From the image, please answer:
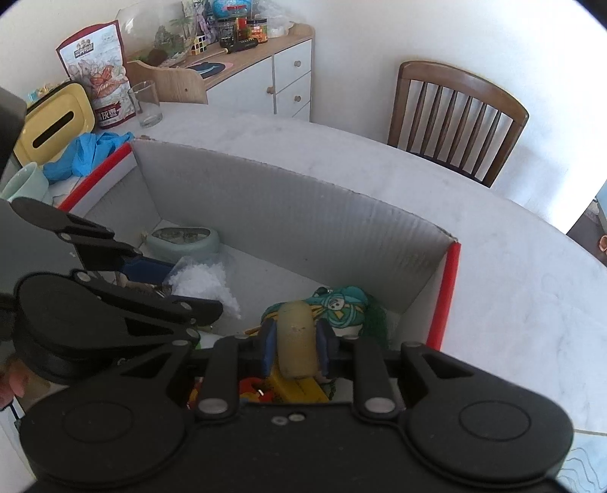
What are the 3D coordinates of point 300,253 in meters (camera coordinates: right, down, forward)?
(0.003, -0.003, 0.229)

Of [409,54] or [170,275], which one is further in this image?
[409,54]

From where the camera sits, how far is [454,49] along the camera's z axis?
616mm

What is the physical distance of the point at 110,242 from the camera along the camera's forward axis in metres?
0.150

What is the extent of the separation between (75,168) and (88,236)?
330 millimetres

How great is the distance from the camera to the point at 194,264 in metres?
0.202

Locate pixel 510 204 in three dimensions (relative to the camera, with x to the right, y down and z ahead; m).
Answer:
(0.310, -0.078, 0.318)

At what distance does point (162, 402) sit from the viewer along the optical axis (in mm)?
53

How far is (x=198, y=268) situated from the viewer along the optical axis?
200 mm

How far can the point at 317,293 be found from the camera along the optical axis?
8.46 inches

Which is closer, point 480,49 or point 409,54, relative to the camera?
point 480,49

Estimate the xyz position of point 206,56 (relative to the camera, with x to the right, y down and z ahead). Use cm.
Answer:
(-24.6, -55.0, 59.9)

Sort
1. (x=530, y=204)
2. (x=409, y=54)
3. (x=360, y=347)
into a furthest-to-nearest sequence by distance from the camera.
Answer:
(x=530, y=204)
(x=409, y=54)
(x=360, y=347)

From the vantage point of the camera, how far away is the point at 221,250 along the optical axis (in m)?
0.269

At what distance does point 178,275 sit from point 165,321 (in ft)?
0.272

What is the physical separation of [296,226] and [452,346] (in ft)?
0.566

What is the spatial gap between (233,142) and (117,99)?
30.3 cm

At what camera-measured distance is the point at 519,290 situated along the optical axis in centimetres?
24.4

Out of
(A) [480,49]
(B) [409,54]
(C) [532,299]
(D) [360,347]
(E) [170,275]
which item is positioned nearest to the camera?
(D) [360,347]

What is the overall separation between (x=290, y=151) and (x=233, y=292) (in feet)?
0.709

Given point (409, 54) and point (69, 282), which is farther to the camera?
point (409, 54)

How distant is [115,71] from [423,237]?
1.907 ft

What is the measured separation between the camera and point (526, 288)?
0.245 meters
